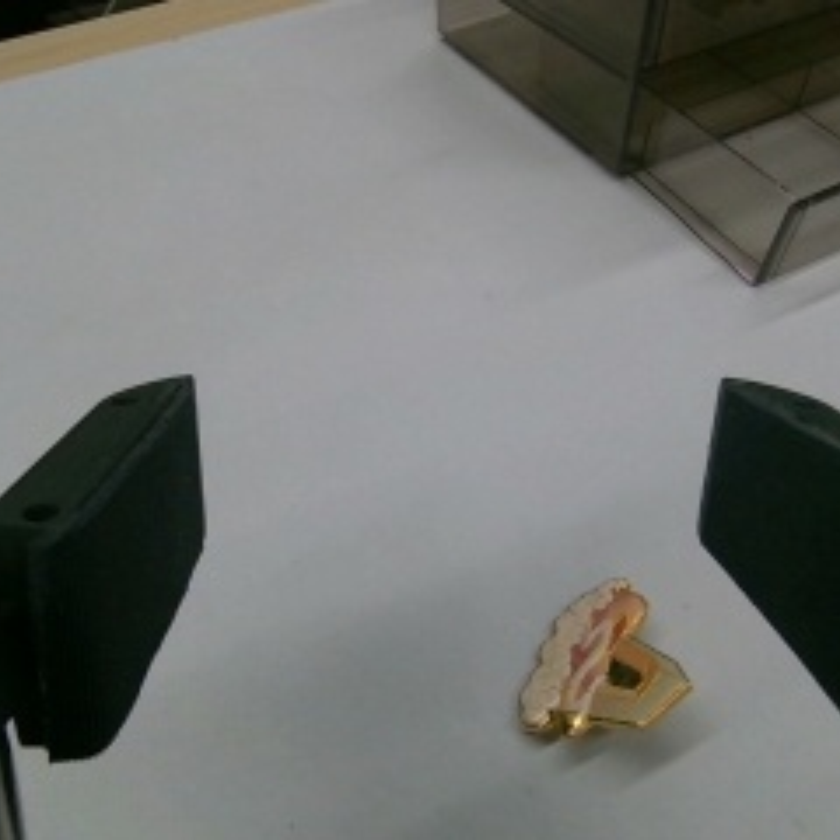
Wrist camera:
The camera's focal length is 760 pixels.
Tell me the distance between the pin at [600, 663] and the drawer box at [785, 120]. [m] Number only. 0.227
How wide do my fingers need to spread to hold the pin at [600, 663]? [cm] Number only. 2.8
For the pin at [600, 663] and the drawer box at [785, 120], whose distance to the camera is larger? drawer box
